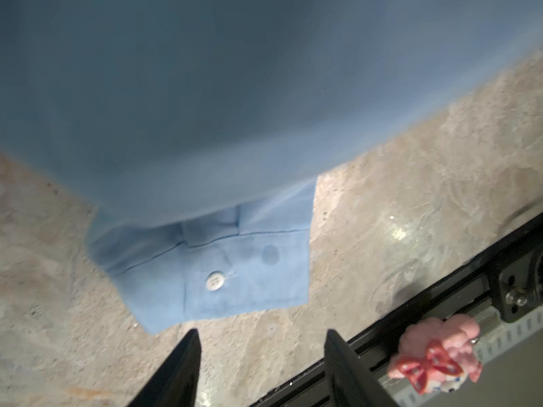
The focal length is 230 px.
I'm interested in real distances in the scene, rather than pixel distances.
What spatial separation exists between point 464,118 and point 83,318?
10.37 inches

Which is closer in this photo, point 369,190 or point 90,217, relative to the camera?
point 90,217

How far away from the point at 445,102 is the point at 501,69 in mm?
39

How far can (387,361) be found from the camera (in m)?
0.203

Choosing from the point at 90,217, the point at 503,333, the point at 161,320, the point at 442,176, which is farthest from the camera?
the point at 503,333

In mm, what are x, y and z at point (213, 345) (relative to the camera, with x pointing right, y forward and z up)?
(-41, 160, -95)

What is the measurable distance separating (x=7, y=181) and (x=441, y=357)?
26.6cm

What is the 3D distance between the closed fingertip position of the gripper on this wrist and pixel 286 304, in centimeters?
7.0

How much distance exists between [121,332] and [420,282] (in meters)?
0.221

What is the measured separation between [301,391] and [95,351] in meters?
0.161

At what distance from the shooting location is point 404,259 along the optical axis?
0.575 feet

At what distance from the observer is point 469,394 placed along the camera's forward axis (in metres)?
0.247

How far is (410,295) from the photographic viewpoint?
0.617ft

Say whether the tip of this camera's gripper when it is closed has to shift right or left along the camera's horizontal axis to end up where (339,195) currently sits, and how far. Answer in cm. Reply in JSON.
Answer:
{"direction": "right", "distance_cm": 4.8}

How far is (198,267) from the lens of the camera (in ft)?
0.448

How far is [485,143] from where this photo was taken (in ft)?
0.526

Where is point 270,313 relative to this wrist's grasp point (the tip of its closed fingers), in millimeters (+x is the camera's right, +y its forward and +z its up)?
(4, 70, -21)

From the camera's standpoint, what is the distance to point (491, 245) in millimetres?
191

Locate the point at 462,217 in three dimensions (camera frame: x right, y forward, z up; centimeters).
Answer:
(14.1, 17.5, -1.0)

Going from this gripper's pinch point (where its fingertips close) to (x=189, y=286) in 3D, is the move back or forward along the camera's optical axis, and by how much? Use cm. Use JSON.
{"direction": "forward", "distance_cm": 4.5}

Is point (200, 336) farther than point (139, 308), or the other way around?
point (200, 336)

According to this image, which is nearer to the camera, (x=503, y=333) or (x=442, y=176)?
(x=442, y=176)

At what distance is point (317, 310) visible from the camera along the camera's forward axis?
0.563 ft

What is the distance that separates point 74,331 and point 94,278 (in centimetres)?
3.9

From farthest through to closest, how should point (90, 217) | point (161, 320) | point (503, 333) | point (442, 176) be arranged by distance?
1. point (503, 333)
2. point (442, 176)
3. point (161, 320)
4. point (90, 217)

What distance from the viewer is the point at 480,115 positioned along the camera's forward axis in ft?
0.503

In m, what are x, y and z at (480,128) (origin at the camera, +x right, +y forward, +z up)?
(0.136, 0.156, 0.046)
